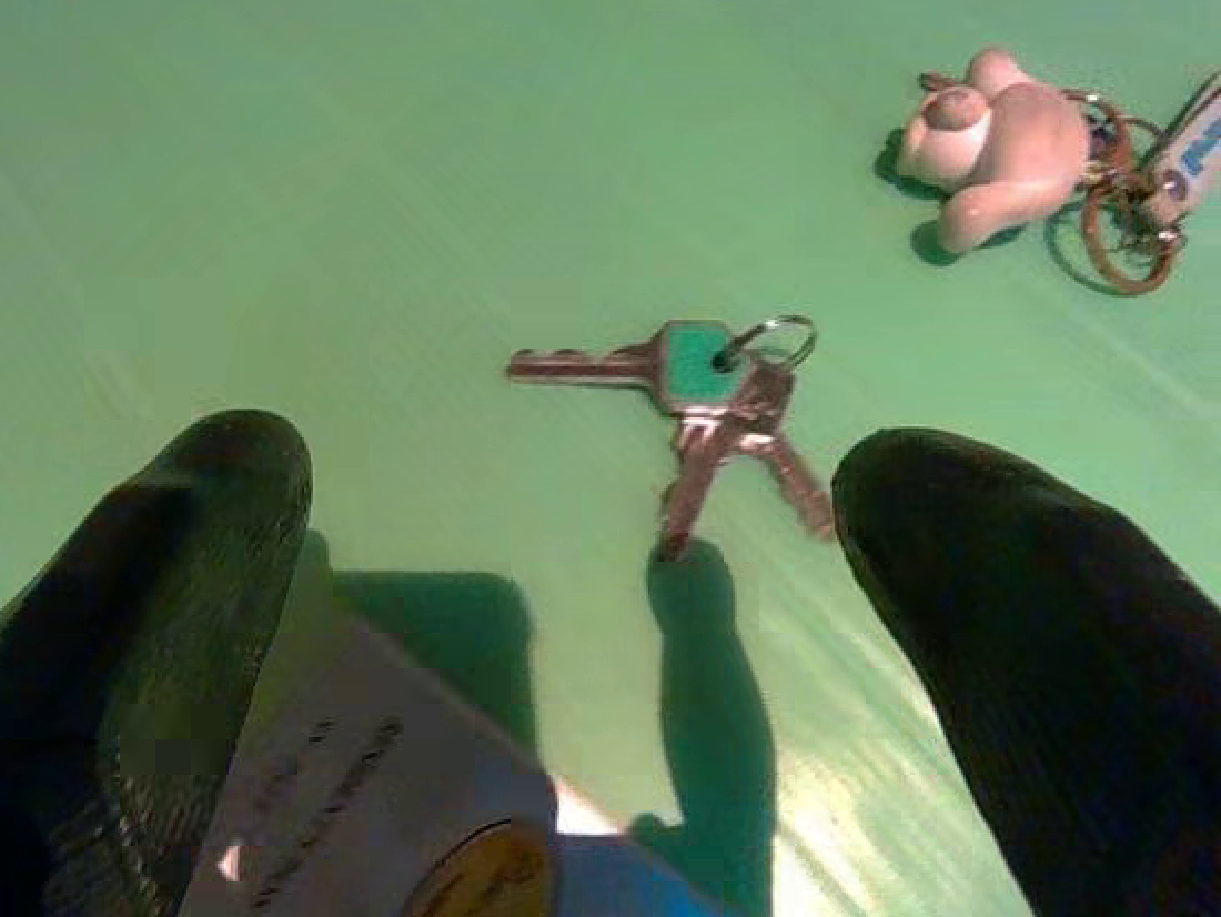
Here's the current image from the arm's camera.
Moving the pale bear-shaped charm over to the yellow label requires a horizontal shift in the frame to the left.
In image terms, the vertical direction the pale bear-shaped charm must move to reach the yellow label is down.
